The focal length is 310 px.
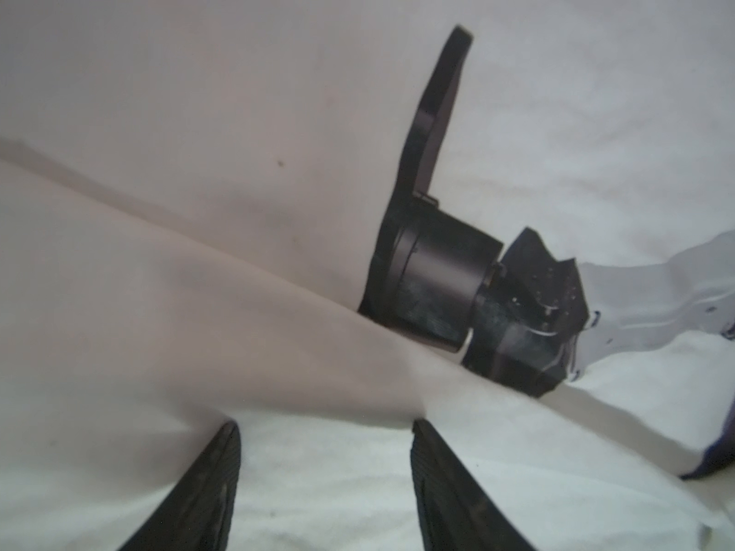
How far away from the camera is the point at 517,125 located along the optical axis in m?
0.099

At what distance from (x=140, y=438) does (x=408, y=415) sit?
0.278 feet

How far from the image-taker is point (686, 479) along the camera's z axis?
7.80 inches

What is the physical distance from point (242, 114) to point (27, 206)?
52 mm

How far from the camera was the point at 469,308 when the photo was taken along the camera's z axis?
0.368 ft

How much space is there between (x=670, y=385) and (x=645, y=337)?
3.7 centimetres

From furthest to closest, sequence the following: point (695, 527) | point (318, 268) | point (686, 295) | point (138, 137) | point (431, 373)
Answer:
point (695, 527) > point (686, 295) > point (431, 373) > point (318, 268) > point (138, 137)

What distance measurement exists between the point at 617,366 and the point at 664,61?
10.9 cm

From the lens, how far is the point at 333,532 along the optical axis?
120mm

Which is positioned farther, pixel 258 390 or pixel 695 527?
pixel 695 527

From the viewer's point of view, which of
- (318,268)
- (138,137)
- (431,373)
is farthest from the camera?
(431,373)

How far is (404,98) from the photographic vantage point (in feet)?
0.275

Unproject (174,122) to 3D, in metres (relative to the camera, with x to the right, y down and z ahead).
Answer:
(-0.045, -0.033, 0.066)

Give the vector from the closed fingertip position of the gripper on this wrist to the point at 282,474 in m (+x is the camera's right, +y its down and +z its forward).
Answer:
(-0.016, 0.014, 0.008)

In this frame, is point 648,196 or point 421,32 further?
point 648,196

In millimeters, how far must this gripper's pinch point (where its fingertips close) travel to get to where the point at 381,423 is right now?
24

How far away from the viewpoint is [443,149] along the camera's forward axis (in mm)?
92

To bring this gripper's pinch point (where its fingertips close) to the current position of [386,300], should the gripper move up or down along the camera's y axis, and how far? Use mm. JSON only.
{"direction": "up", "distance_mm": 41}

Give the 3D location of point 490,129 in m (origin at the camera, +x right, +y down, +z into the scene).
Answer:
(0.036, -0.041, 0.096)

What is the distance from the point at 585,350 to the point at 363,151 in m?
0.120

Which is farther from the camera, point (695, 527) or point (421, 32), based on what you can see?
point (695, 527)

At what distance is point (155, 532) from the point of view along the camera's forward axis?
5.5 centimetres

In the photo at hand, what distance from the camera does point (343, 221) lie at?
8.7 centimetres

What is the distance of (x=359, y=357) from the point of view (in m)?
0.100

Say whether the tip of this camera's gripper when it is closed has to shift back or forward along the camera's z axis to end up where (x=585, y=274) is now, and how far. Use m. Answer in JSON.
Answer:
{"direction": "forward", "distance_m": 0.032}

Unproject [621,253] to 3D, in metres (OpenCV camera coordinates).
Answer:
(0.094, -0.008, 0.131)

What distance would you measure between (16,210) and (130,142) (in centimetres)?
2.8
